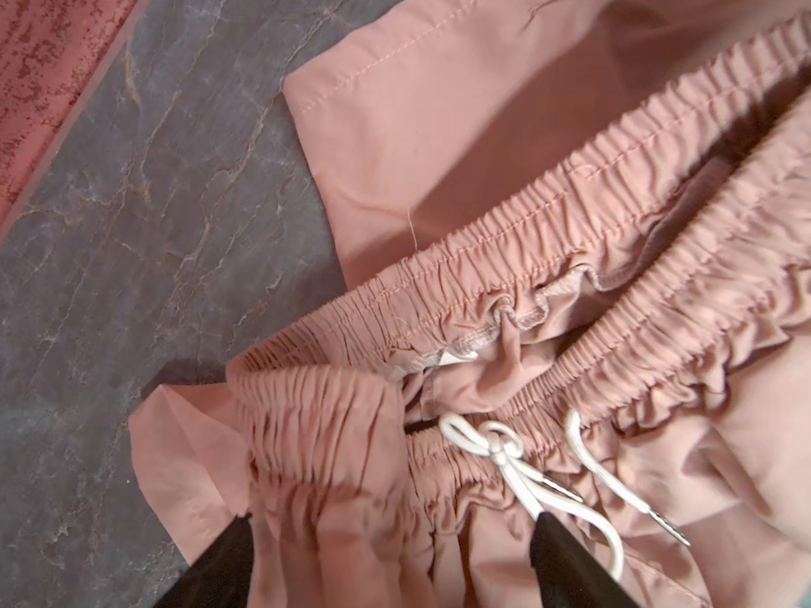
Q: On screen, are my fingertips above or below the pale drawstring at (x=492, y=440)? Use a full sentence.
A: In the photo, the fingertips are below the pale drawstring at (x=492, y=440).
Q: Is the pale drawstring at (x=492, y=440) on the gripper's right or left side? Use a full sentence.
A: To line up with the pale drawstring at (x=492, y=440), the gripper must shift right.
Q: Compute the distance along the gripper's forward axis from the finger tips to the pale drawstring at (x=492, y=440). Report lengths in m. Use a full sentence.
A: The gripper's remaining advance to be level with the pale drawstring at (x=492, y=440) is 0.071 m.
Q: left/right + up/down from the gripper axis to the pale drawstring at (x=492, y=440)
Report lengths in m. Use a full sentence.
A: In the gripper's own frame, pointing the fingers straight at the pale drawstring at (x=492, y=440) calls for a shift of 0.048 m right and 0.037 m down.
